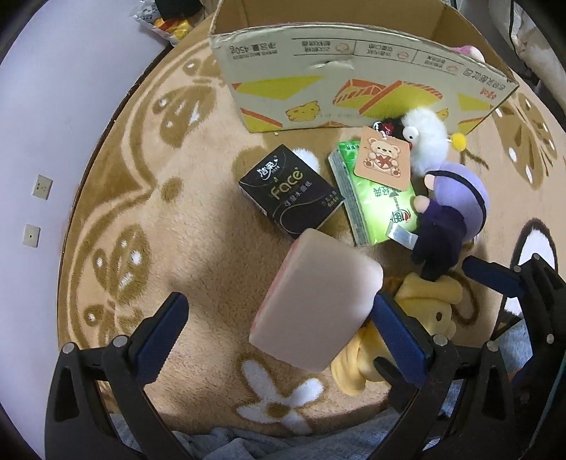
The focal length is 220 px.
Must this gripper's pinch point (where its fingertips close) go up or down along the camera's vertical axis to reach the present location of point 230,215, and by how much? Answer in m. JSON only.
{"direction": "up", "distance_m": 0.047}

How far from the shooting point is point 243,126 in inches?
7.16

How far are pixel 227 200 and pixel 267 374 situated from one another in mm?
144

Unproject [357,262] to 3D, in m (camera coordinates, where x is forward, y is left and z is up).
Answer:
(0.102, -0.038, -0.016)

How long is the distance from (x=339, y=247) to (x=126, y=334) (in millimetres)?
206

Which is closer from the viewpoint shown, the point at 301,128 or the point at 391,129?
the point at 391,129

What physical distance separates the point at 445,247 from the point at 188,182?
0.207 metres

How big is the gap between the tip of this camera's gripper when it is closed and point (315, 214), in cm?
5.3

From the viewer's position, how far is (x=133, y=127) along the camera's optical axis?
21.5 cm

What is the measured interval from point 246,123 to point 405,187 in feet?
0.432

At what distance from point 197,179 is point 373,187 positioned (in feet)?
0.461

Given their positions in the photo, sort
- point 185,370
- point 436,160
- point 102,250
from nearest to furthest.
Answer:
1. point 436,160
2. point 185,370
3. point 102,250

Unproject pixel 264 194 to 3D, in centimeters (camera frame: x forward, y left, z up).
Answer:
(14.9, 1.1, 2.5)

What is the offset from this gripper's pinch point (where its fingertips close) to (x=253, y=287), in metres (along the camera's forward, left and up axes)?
(0.026, 0.020, -0.007)

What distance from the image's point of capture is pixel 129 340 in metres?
0.061

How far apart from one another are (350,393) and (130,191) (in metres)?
0.284

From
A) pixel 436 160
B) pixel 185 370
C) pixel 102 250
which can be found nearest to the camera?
pixel 436 160

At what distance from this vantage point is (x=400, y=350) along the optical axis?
72 mm

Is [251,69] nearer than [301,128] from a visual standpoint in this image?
Yes

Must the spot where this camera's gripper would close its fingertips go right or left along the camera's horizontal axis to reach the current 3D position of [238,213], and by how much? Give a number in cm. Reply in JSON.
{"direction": "left", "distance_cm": 3.2}

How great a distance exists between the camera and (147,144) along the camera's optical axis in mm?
206

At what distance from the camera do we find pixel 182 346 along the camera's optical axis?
6.09 inches

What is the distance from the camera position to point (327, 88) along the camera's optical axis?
0.124 m

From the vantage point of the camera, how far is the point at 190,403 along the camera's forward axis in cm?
14.4

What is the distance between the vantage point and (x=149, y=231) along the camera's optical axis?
16.9 centimetres

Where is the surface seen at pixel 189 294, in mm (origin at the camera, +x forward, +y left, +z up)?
(160, 73, -51)

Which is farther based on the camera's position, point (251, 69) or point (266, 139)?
point (266, 139)
